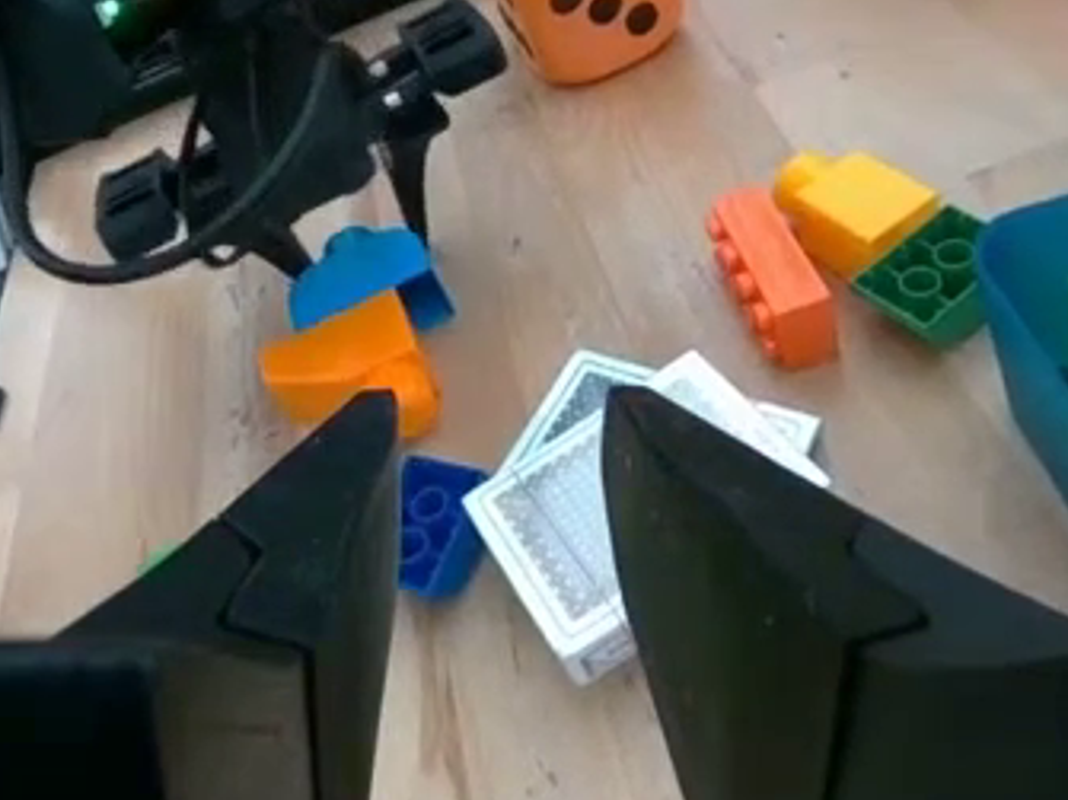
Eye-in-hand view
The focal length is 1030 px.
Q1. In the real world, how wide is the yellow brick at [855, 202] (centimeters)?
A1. 3.9

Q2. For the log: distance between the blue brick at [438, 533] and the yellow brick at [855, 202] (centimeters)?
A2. 18.6

